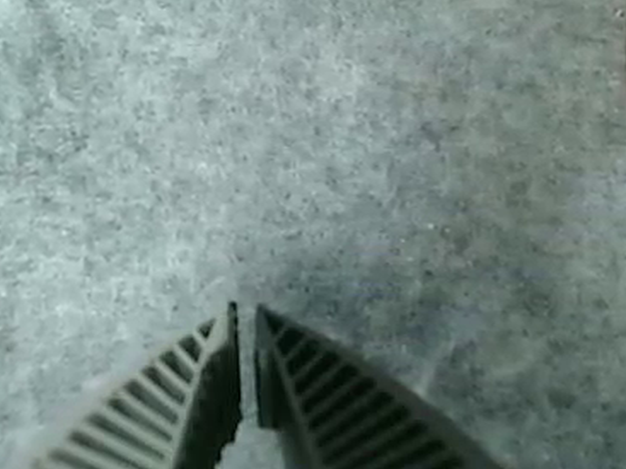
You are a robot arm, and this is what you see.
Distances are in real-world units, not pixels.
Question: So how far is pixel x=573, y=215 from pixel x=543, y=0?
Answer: Around 4.3cm.

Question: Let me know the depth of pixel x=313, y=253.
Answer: Around 14.3cm.

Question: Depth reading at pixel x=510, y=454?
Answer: Around 13.6cm.

